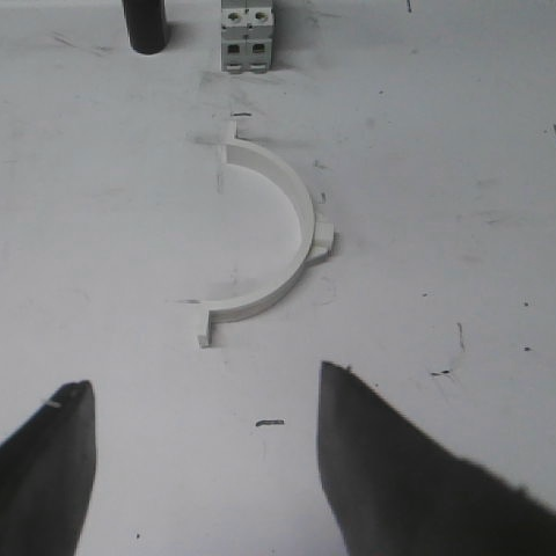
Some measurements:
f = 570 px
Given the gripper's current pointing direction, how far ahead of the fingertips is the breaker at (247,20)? approximately 0.322 metres
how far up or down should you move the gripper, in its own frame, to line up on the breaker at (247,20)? up by 0.089 metres
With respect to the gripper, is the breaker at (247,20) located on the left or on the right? right
